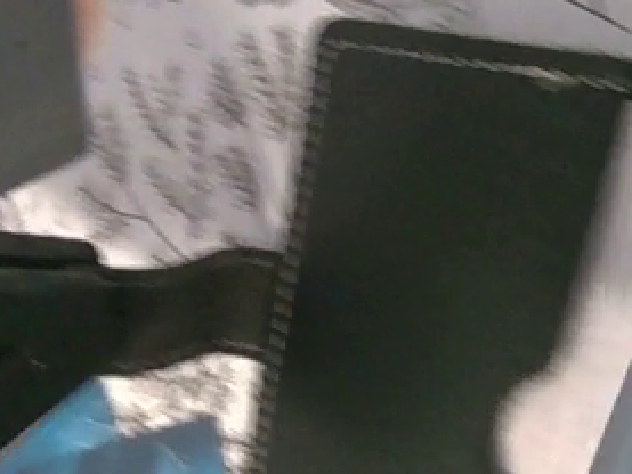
Depth of point (14, 53) minus depth of point (628, 365), in cm? Roughly is fine. -> Point (14, 53) is 13 centimetres farther back.
how far away is point (213, 413) from the camera in this shot
In cm, please. Roughly is fine. -> About 20 centimetres.
Need the farther of point (245, 463) and point (338, 174) from the camera. -> It's point (245, 463).
What's the z-distance of point (450, 352) from the camera, in cm? Roughly is fine. -> 15 centimetres, roughly.
